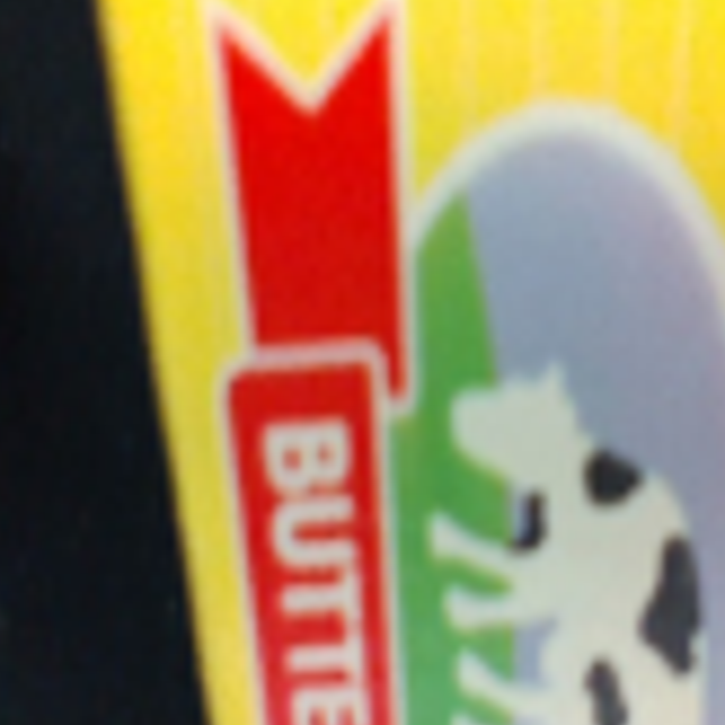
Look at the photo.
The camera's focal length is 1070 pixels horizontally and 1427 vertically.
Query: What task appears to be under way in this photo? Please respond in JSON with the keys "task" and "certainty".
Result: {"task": "viewing or approaching a printed package at close range, possibly in order to handle it", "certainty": "low"}
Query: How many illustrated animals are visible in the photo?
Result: One animal.
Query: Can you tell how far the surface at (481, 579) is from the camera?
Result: 6.3 cm
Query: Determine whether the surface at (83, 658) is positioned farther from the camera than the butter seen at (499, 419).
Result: Yes
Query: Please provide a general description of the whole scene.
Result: The photo is a blurry close-up of yellow packaging, turned sideways, against a very dark background. A red ribbon design bears white lettering that is cut off by the edge of the photo. Beside it, a pale-bordered rounded panel shows a white animal with dark patches against green and greyish-blue areas.
